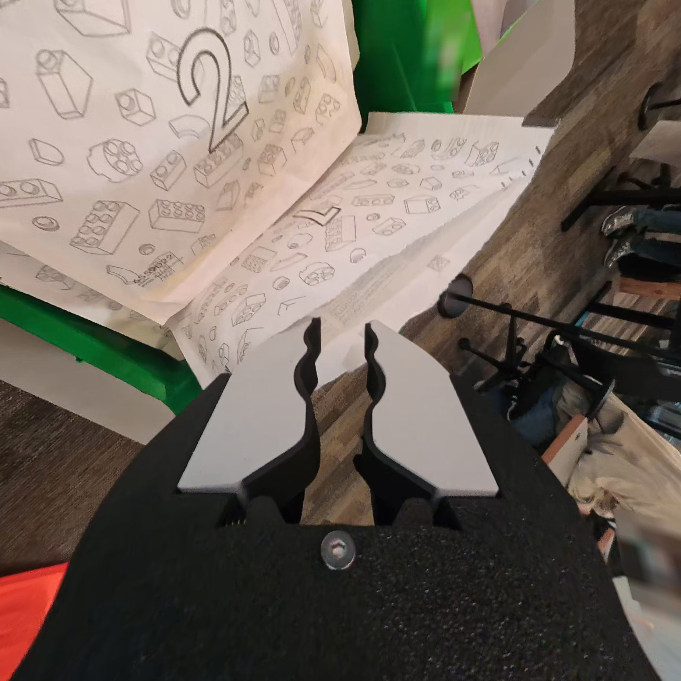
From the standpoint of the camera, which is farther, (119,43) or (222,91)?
(222,91)

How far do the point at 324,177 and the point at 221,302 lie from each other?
0.108 m

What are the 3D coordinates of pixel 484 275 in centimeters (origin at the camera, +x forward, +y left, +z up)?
(168.4, -82.0, 36.6)

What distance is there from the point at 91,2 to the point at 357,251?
4.37 inches

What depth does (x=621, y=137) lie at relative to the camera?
1881 millimetres

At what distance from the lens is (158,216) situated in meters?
0.140

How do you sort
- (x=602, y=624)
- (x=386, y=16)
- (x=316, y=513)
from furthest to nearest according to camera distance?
(x=316, y=513) → (x=386, y=16) → (x=602, y=624)

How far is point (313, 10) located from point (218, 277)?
0.139 m

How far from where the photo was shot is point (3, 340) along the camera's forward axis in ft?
0.736

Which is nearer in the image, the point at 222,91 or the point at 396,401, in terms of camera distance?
the point at 396,401

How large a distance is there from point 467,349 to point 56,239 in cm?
190.4

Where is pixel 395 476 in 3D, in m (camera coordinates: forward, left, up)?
(0.066, -0.013, -0.031)

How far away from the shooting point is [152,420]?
304 mm

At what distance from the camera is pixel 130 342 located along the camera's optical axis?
22.0cm

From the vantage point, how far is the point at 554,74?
418 mm

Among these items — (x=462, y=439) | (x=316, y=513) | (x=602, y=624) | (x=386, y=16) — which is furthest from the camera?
(x=316, y=513)

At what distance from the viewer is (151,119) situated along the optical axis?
4.43 inches

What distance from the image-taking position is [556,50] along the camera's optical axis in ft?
1.323

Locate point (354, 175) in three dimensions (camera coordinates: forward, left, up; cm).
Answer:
(18.6, -0.9, 10.2)

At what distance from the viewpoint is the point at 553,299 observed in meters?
2.204

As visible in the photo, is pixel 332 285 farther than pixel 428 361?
Yes

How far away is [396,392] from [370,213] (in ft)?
0.362

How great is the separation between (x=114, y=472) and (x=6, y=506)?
266mm
